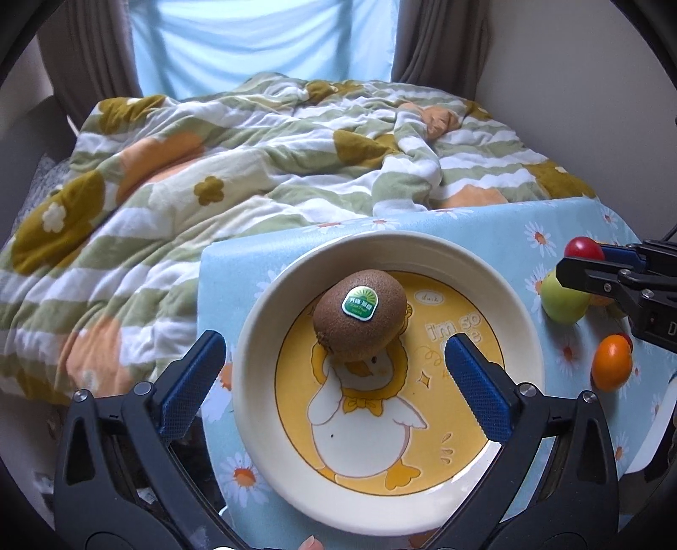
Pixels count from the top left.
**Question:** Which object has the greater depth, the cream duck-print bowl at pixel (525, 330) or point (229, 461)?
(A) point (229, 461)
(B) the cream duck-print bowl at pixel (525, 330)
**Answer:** B

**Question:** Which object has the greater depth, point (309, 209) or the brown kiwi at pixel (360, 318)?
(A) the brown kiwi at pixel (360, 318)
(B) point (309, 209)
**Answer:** B

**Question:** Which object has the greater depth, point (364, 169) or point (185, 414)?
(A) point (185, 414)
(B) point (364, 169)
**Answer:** B

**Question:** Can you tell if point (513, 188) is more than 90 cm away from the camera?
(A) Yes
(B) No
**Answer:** B

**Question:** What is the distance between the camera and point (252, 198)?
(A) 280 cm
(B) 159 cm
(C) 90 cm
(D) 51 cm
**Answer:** D

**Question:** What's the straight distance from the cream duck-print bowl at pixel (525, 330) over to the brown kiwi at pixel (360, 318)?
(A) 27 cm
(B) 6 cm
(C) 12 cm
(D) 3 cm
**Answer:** C

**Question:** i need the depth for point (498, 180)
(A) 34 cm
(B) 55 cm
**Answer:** B

